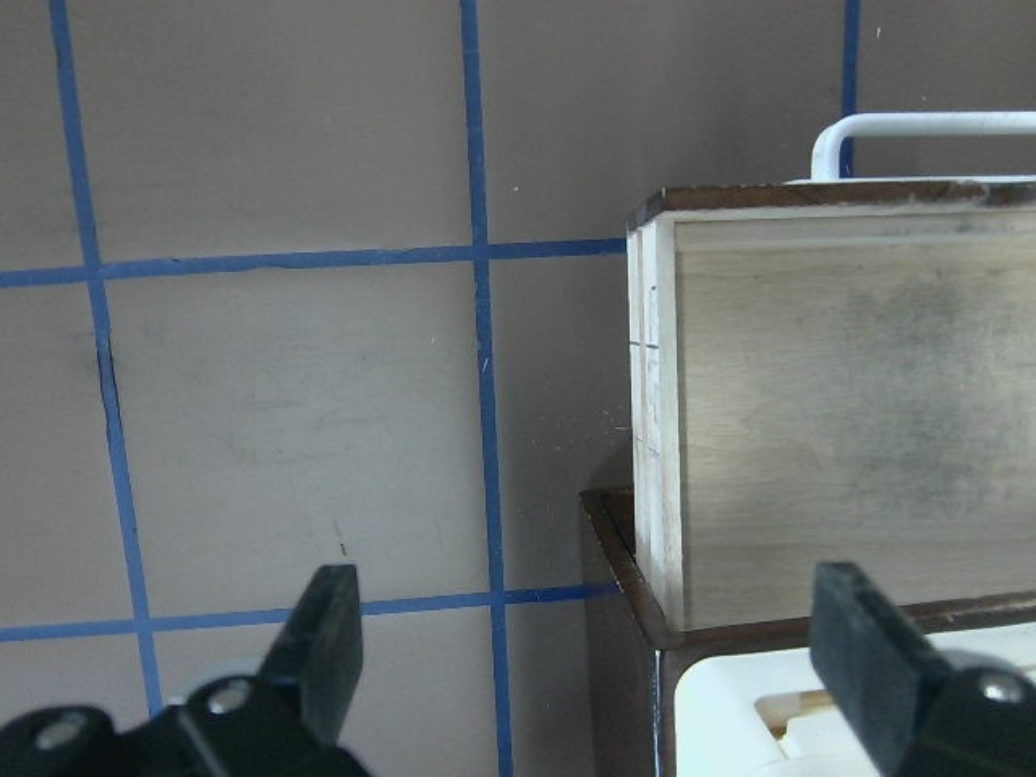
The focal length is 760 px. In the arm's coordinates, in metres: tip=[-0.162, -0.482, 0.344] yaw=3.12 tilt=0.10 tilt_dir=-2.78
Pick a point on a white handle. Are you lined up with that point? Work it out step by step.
White handle: pixel (1009, 122)
Spot straight below the gripper: (510, 358)
Offset right in the image ≈ 0.228 m
Offset up in the image ≈ 0.124 m
Image right, in the arm's axes = (cos(yaw), sin(yaw)) = (cos(3.12), sin(3.12)) = (-1.000, 0.022)
Image up, in the arm's axes = (-sin(yaw), cos(yaw)) = (-0.022, -1.000)
Move = offset right × image right + offset up × image up = 0.228 × (-1.000, 0.022) + 0.124 × (-0.022, -1.000) = (-0.231, -0.119) m
Target = tip + move = (-0.162, -0.482) + (-0.231, -0.119) = (-0.393, -0.601) m
Length of the move = √((-0.231)² + (-0.119)²) = 0.260 m
Lined up (within 0.02 m)? 0.260 ≥ 0.02, so no
